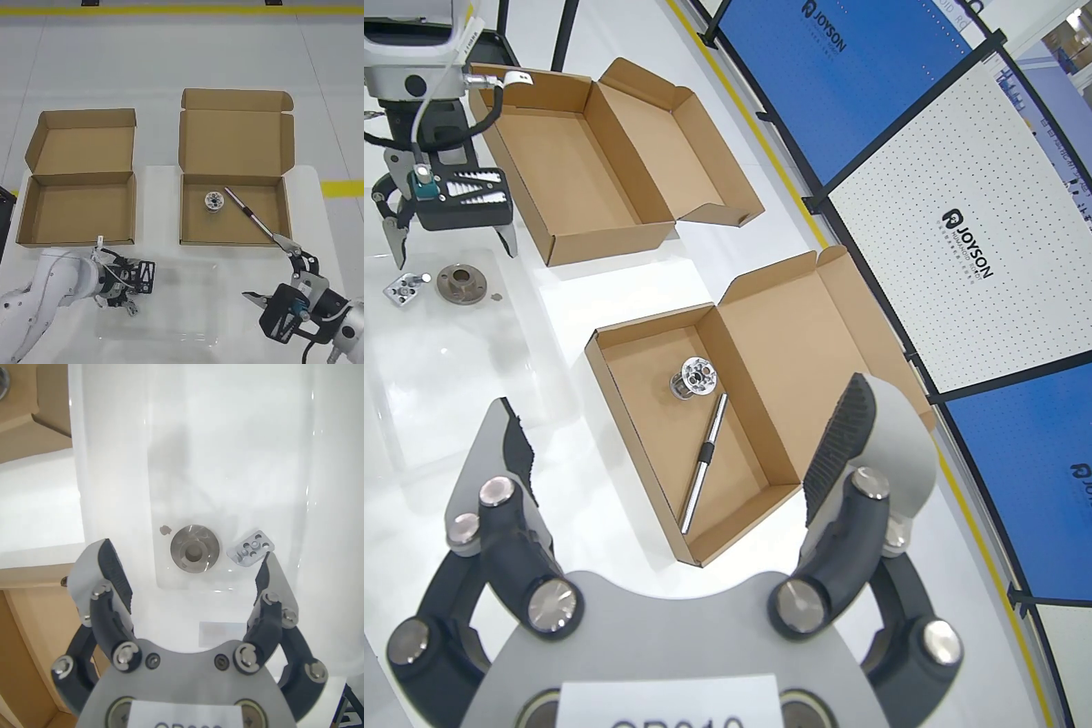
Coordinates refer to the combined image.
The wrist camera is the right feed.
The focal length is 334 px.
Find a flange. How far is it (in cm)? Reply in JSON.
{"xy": [462, 282], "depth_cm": 40.4}
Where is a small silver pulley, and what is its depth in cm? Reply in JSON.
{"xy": [693, 378], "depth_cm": 47.0}
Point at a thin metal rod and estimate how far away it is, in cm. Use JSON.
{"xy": [704, 461], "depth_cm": 47.4}
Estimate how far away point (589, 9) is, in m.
1.449
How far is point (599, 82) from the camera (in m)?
0.561
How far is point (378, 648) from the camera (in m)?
0.267
